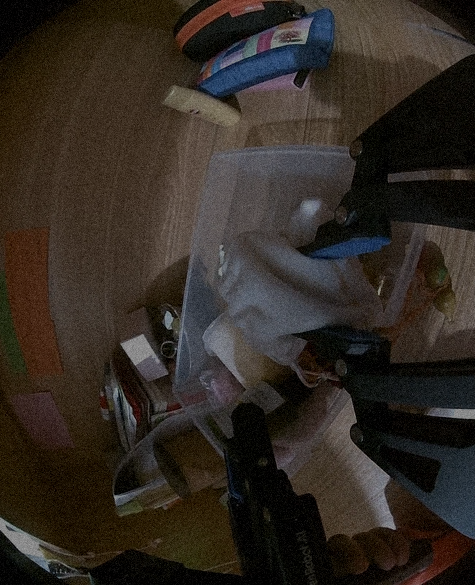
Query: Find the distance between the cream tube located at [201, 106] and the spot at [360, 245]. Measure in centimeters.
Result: The distance of the cream tube located at [201, 106] from the spot at [360, 245] is about 25.6 cm.
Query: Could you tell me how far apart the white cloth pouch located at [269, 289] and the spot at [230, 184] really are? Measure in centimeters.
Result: The vector from the white cloth pouch located at [269, 289] to the spot at [230, 184] has a length of 12.6 cm.
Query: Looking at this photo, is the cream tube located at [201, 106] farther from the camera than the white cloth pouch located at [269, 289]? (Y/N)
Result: Y.
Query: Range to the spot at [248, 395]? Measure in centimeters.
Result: The depth of the spot at [248, 395] is 13.2 cm.
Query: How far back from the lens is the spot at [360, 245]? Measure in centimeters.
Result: In this image, the depth of the spot at [360, 245] is roughly 7.3 cm.
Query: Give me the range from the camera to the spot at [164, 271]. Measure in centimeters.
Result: The z-distance from the camera to the spot at [164, 271] is 30.7 cm.
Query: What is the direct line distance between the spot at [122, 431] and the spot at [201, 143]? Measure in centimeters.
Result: The direct distance between the spot at [122, 431] and the spot at [201, 143] works out to 42.5 cm.
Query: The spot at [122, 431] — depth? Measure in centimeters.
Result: The estimated depth of the spot at [122, 431] from the camera is 24.5 cm.
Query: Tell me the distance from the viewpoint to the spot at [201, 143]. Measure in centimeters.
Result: Seen from the camera, the spot at [201, 143] lies at a depth of 26.3 cm.
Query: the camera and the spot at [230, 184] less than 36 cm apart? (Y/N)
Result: Y.
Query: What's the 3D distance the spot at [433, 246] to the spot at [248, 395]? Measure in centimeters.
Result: The spot at [433, 246] and the spot at [248, 395] are 16.0 cm apart.
